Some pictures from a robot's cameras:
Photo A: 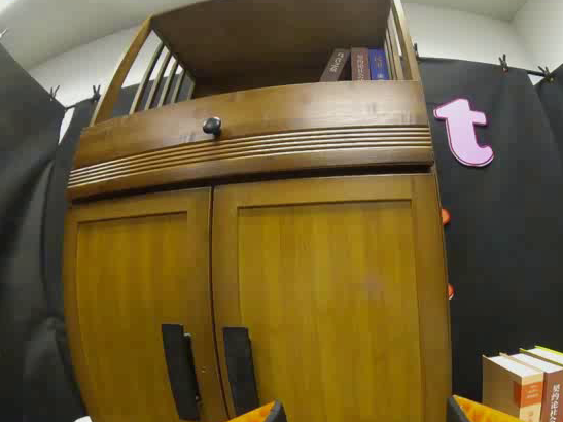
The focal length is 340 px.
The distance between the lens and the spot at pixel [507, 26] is 150.6 centimetres.
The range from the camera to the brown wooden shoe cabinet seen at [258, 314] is 39.7 centimetres.
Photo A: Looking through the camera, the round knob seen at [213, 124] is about 45.2 centimetres away.
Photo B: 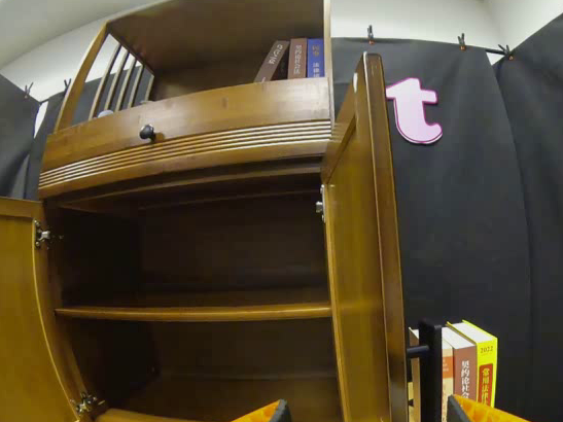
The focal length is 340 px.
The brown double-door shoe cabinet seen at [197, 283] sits 87.4 centimetres from the camera.
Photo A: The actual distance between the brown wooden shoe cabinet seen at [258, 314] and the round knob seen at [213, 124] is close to 30.0 centimetres.
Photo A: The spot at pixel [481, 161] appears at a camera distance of 93.6 centimetres.
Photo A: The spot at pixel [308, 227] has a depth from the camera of 40.8 centimetres.
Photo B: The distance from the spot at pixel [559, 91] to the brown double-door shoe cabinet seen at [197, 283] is 132.7 centimetres.
